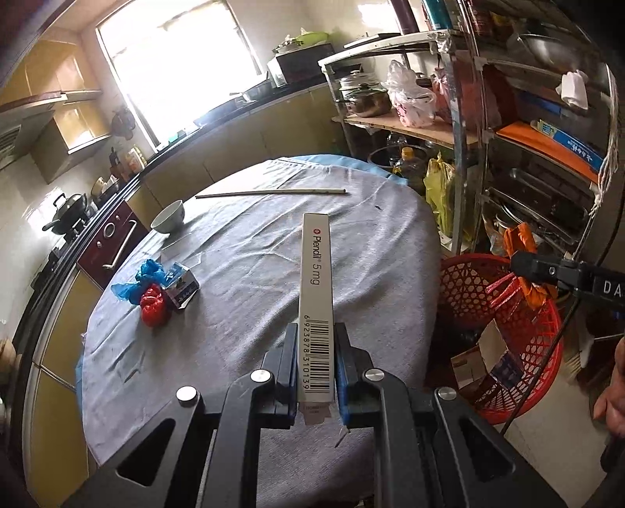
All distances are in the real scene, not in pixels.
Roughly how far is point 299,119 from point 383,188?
134.9cm

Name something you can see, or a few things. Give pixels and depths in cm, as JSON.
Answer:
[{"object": "small carton", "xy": [184, 287], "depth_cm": 34.7}, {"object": "long white Plendil medicine box", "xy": [316, 297], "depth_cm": 10.8}, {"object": "grey tablecloth", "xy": [242, 250], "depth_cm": 40.4}, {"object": "red bag", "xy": [154, 307], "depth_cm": 33.2}, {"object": "crumpled blue bag", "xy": [150, 274], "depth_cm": 38.8}, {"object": "metal shelf rack", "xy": [488, 137], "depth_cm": 38.6}]

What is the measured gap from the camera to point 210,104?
1589 mm

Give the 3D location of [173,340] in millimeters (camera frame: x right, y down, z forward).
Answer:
(-214, 110, 314)

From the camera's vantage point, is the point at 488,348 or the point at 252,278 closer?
the point at 488,348

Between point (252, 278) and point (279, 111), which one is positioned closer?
point (252, 278)

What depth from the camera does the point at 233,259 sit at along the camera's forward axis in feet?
1.298

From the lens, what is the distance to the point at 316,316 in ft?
0.335

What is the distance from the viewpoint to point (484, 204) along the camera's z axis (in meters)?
0.545

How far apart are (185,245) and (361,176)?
412 millimetres

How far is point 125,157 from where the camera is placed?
1411mm

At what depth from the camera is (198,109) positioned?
156.4 cm

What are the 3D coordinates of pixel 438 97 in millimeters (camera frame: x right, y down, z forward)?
(355, -481, 479)

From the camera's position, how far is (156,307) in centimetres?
33.3

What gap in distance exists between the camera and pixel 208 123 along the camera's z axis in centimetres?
130.2

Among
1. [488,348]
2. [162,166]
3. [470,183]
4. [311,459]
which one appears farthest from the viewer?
[162,166]

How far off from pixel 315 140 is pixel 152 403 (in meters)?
1.665

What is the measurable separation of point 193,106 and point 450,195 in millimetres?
2089
